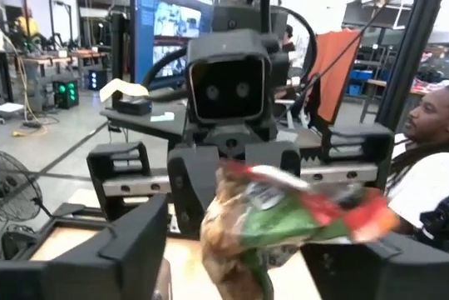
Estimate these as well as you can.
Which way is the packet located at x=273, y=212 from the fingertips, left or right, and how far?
right 9 mm
